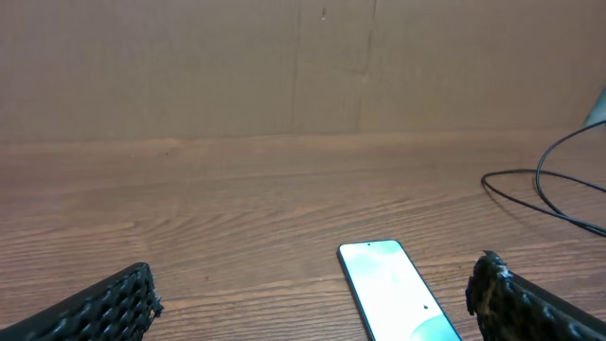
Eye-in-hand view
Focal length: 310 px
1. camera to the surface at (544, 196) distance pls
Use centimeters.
Depth: 49.2 centimeters.
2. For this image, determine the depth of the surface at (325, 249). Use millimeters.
355 millimeters, roughly.
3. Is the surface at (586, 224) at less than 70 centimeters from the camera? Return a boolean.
True
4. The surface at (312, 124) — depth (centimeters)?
Maybe 64.9 centimeters.
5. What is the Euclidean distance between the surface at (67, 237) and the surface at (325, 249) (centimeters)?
I'd say 29.0 centimeters.
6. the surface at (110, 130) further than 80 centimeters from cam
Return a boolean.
False
